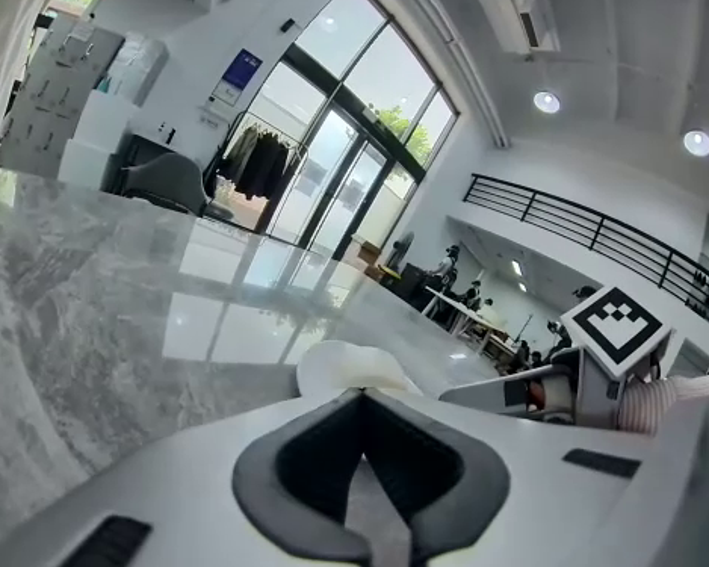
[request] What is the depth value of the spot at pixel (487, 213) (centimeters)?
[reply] 435.7
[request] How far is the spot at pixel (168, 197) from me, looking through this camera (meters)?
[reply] 1.012
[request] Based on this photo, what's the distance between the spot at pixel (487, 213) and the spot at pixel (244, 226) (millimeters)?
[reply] 4676
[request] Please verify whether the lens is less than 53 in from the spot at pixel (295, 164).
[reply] No
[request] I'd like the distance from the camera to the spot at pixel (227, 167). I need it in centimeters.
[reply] 234.2
